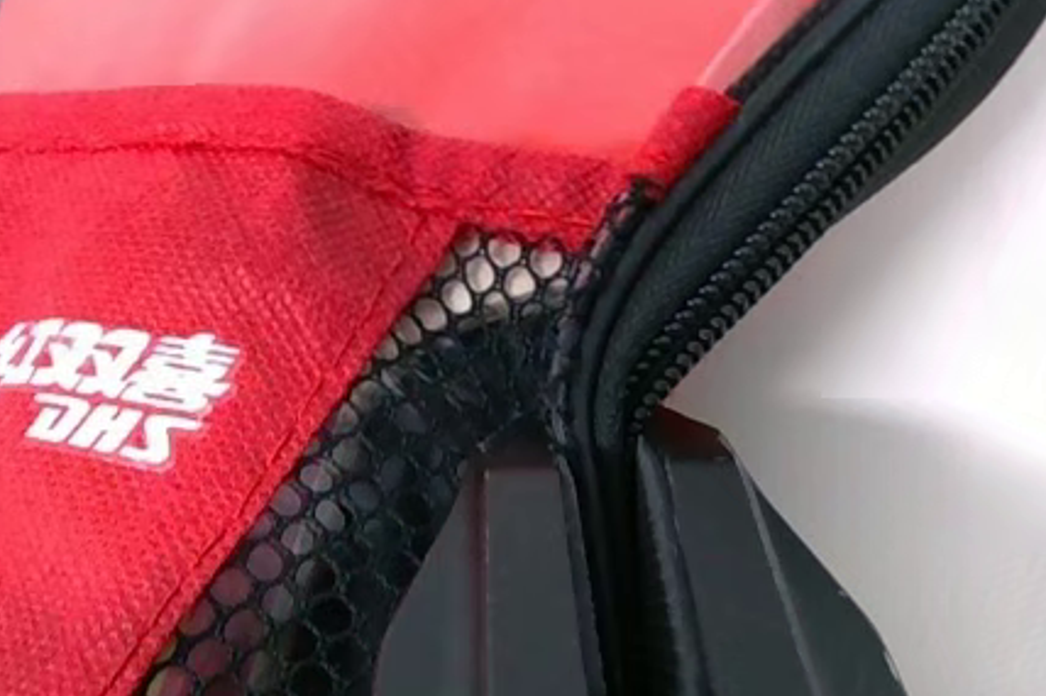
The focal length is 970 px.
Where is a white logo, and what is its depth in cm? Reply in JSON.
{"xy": [120, 389], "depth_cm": 10.2}
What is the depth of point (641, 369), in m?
0.09
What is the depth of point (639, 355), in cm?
8.6
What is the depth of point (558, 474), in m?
0.08
